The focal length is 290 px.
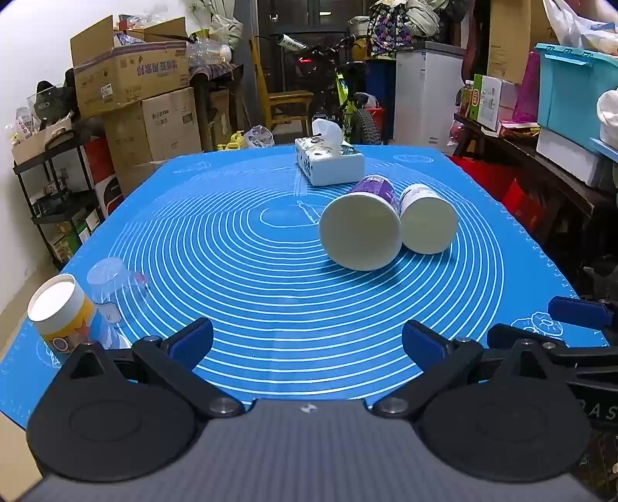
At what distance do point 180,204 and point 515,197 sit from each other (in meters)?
0.912

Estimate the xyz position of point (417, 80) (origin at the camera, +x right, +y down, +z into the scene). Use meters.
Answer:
(0.600, -0.959, 1.315)

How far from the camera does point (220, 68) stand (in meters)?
1.270

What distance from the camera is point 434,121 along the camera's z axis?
52.48 inches

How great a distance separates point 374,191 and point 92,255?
0.380 metres

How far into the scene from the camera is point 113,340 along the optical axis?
182mm

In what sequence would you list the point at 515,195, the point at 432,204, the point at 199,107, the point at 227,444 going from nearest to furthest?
the point at 227,444 < the point at 432,204 < the point at 515,195 < the point at 199,107

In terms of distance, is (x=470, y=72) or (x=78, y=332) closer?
(x=78, y=332)

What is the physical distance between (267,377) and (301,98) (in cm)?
217.1

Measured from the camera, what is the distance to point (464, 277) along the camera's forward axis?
0.273m

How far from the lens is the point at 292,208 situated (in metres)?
0.399

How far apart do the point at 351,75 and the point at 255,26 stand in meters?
1.586

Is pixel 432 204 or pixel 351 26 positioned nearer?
pixel 432 204

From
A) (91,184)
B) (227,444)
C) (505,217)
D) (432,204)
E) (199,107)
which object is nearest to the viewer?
(227,444)

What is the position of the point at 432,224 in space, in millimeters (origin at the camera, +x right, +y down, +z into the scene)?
(130, -30, 285)

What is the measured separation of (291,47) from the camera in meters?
1.256

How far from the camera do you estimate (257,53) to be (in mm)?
1645

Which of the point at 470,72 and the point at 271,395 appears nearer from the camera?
the point at 271,395

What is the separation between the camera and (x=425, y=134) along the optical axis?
4.575 feet

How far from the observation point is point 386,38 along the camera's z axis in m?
1.607

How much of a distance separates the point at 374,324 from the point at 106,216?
4.136 feet

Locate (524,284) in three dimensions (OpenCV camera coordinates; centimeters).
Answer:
(24.0, 3.5, 25.5)

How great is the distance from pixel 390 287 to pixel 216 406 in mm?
231
